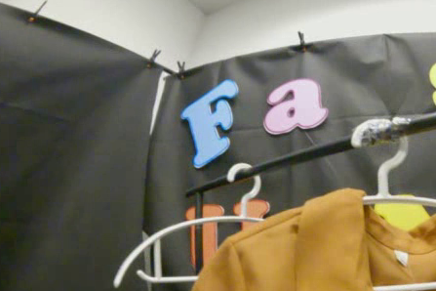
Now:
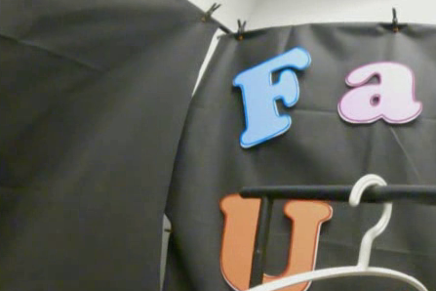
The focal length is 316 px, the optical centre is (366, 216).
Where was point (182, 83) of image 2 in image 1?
[141, 123]
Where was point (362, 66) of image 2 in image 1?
[279, 87]
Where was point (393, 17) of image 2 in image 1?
[300, 39]
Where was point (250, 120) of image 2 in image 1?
[198, 146]
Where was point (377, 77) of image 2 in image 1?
[291, 93]
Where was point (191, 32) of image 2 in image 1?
[140, 79]
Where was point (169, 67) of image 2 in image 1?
[128, 112]
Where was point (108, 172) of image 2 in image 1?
[96, 201]
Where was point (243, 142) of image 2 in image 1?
[195, 164]
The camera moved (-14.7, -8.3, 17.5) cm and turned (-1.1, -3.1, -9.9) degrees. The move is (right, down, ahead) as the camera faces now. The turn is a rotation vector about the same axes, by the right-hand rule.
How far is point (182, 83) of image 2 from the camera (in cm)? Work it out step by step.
Match in image 1: (141, 123)
Lens distortion: too large to triangulate
Depth by eye: about 73.5 cm
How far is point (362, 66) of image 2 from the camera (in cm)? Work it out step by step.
Match in image 1: (279, 87)
Lens distortion: too large to triangulate
Depth by eye: about 79.1 cm
